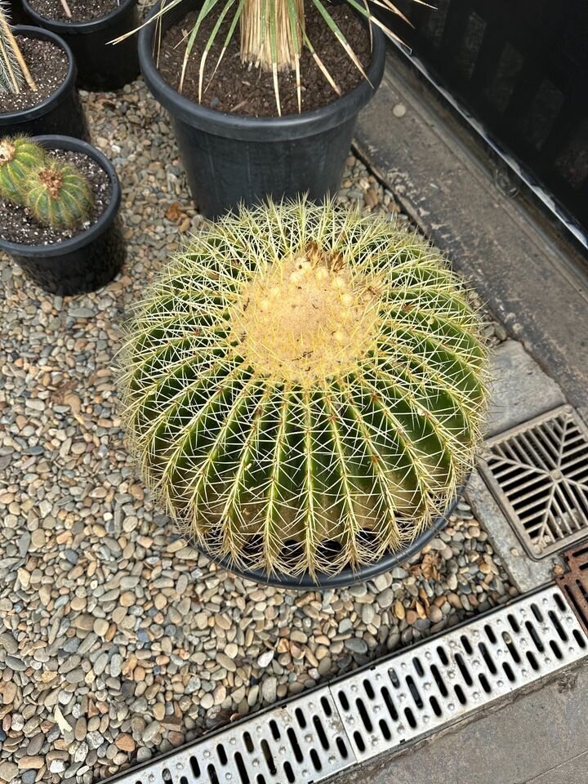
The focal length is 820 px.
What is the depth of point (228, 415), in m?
0.93
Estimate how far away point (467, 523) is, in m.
1.29
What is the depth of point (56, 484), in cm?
131.1
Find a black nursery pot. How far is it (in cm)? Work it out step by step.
Location: (348, 570)
Edges: (223, 567), (446, 523)
Span in pixels = sqrt((446 - 223)**2 + (567 - 523)**2) = 227 px
True span ~ 29.0 cm
Depth = focal length * true span / span in pixels = 820 * 29.0 / 227 = 104.8 cm
